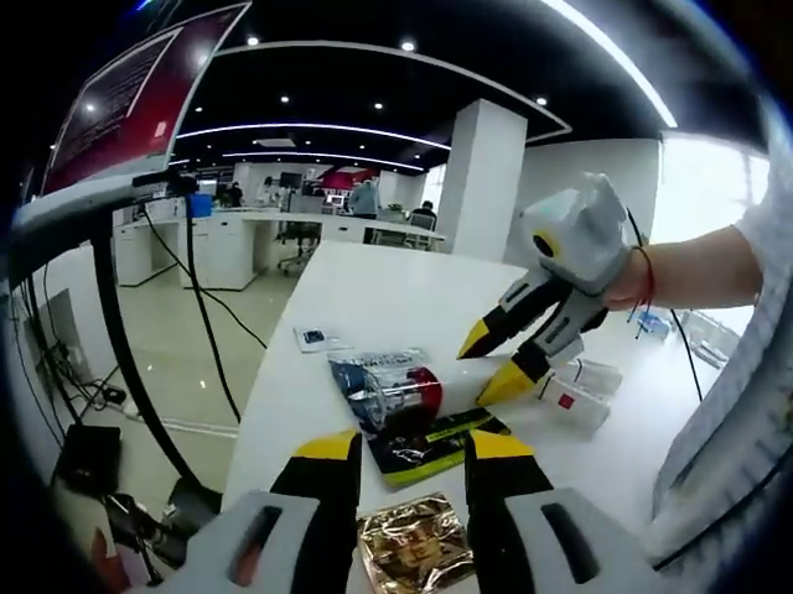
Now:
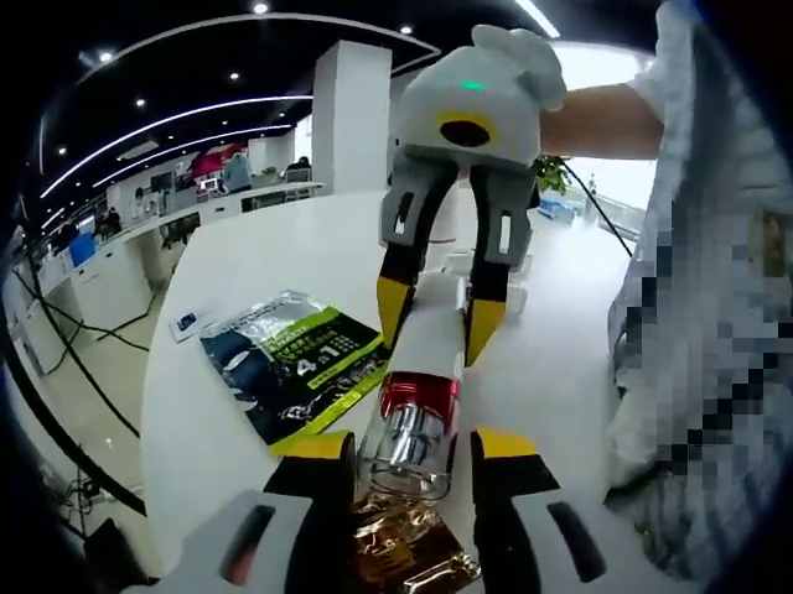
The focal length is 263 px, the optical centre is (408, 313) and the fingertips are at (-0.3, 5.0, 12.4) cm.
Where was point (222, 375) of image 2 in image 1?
[348, 401]
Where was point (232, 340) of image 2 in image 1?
[359, 374]
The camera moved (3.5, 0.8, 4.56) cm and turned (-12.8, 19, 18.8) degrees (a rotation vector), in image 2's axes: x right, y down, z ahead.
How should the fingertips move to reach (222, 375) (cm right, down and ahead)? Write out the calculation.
Same point in image 1: (348, 401)
Lens distortion: too large to triangulate
Depth by eye ≈ 14.8 cm
Right of the camera ≈ -13.2 cm
Down from the camera ≈ 4.4 cm
Offset = (right, down, depth) − fingertips = (-13.2, 4.4, 14.8) − (-0.3, 5.0, 12.4) = (-12.9, -0.6, 2.4) cm
Is that point where the fingertips would close? no
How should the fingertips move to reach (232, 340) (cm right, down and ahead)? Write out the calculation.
Same point in image 1: (359, 374)
Lens distortion: too large to triangulate
Depth by eye ≈ 18.1 cm
Right of the camera ≈ -14.6 cm
Down from the camera ≈ 2.3 cm
Offset = (right, down, depth) − fingertips = (-14.6, 2.3, 18.1) − (-0.3, 5.0, 12.4) = (-14.3, -2.7, 5.7) cm
Is that point where the fingertips would close? no
